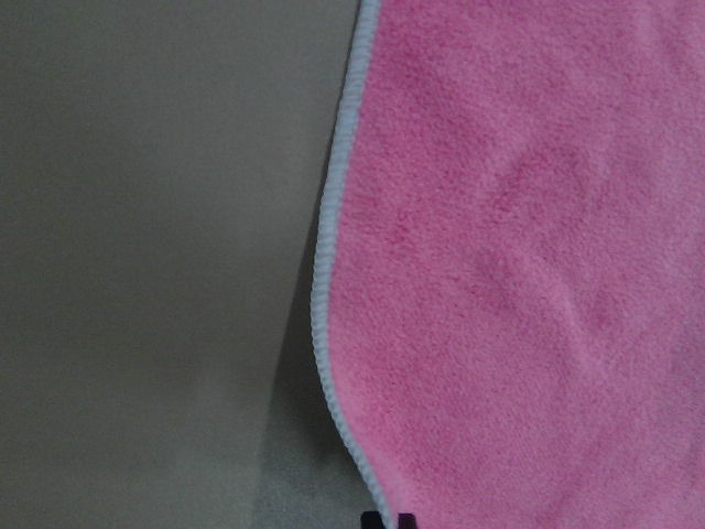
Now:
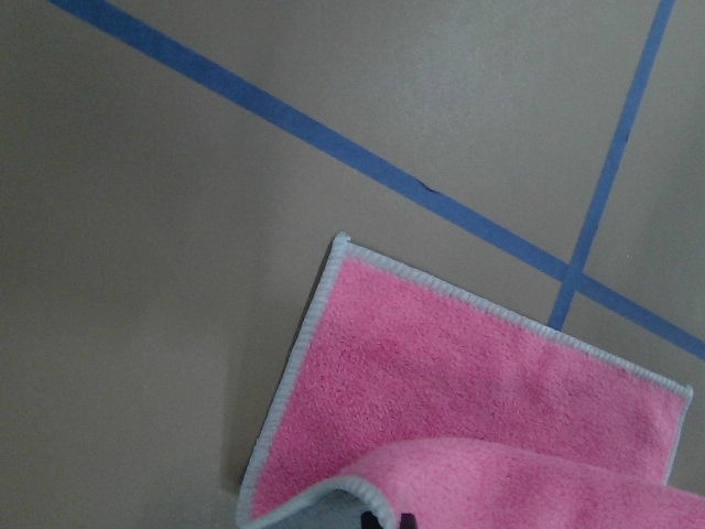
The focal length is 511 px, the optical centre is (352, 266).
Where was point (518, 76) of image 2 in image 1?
out of view
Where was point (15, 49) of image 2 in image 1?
out of view
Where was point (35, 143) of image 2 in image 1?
out of view
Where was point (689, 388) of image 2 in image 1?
out of view
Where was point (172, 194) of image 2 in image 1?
out of view
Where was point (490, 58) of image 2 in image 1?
out of view
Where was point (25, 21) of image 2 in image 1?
out of view
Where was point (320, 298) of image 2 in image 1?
out of view
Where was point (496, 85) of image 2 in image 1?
out of view
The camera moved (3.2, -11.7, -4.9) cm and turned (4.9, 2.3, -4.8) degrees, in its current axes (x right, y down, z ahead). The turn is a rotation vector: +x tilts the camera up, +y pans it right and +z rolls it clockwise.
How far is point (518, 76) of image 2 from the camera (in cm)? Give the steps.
In image 1: out of view, so can't triangulate
Estimated depth ≈ 25.3 cm
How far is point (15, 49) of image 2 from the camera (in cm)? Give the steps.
In image 1: out of view, so can't triangulate
Estimated depth ≈ 17.8 cm
